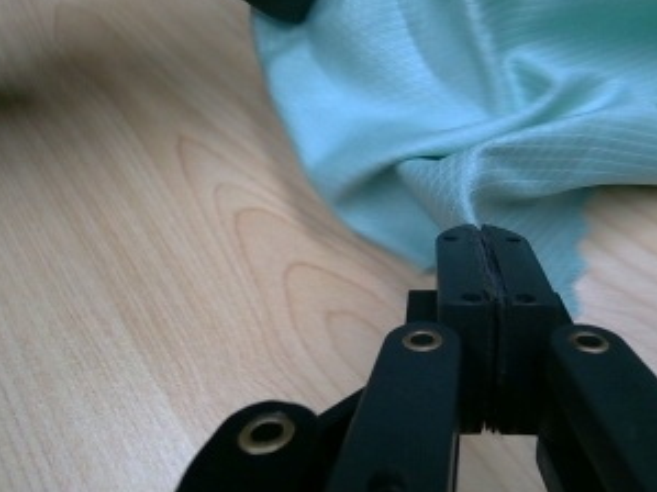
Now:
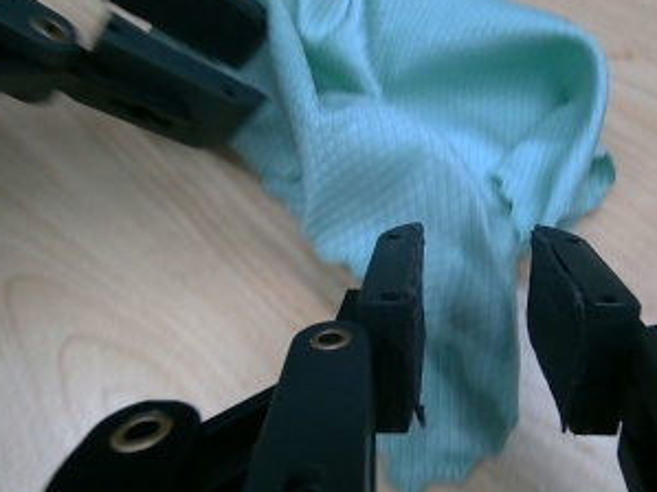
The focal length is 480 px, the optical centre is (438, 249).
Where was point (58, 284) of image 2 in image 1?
[278, 218]
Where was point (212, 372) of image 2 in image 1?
hidden
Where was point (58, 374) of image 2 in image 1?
[284, 295]
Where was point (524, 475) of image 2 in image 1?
out of view
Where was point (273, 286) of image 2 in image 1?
hidden
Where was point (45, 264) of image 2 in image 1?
[266, 200]
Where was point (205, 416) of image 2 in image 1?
hidden
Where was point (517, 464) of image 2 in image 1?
out of view
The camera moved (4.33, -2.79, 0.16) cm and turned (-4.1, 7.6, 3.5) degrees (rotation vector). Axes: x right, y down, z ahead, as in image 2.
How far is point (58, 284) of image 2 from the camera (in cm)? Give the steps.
In image 1: (278, 218)
Lens distortion: small
Corrected for the turn = (278, 218) rotated by (4.1, -7.6, -3.5) degrees = (199, 193)
Parallax in x = 199 - 58 = 141 px
Pixels from centre = 199 - 438 = -239 px
Depth = (focal length × move right - pixels from centre × move ahead) / parallax = (480 × 4.33 - (-239) × 0.16) / 141 = (2078.4 - (-38.24)) / 141 = 2116.64 / 141 = 15.0 cm
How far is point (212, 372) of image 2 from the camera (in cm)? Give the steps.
In image 1: hidden, so can't triangulate
Estimated depth ≈ 13.5 cm
